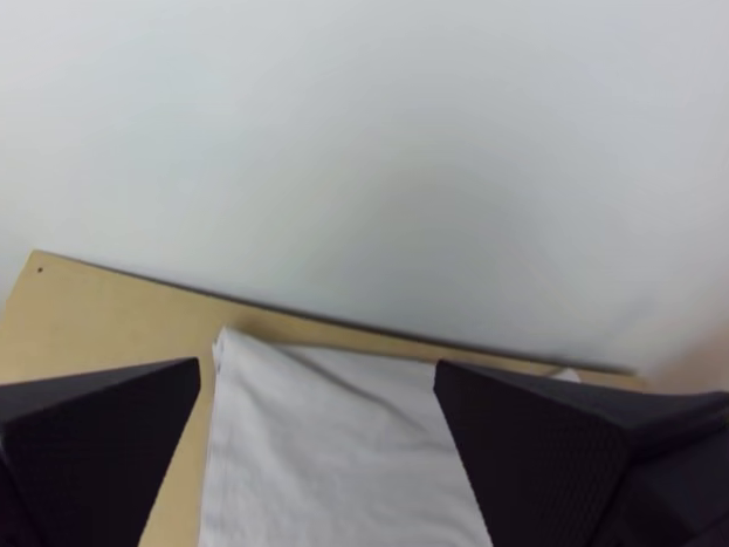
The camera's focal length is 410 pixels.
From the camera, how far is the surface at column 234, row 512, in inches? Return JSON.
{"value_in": 12.5}
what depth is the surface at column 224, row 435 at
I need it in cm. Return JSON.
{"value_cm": 36.4}
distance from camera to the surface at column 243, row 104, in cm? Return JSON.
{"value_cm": 30.2}
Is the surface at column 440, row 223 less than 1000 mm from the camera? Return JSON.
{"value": true}
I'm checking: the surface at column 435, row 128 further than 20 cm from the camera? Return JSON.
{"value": true}
